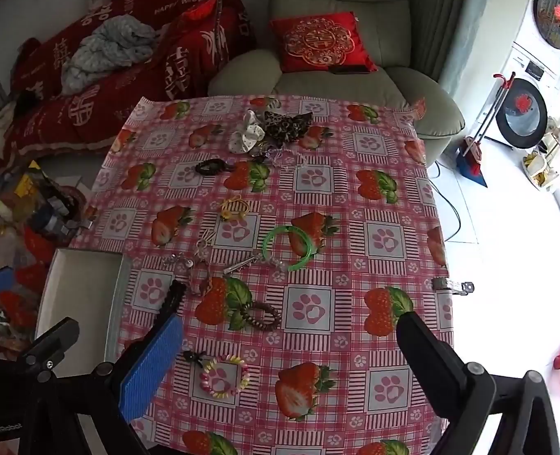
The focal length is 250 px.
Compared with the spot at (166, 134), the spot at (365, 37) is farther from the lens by 351 millimeters.
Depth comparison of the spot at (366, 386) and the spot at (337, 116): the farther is the spot at (337, 116).
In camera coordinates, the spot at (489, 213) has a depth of 1078 millimeters.
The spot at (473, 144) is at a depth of 1087 millimeters.
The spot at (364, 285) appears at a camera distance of 361 millimeters.
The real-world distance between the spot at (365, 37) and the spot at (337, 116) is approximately 786 millimeters.
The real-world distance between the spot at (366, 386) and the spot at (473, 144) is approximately 1469 millimeters.
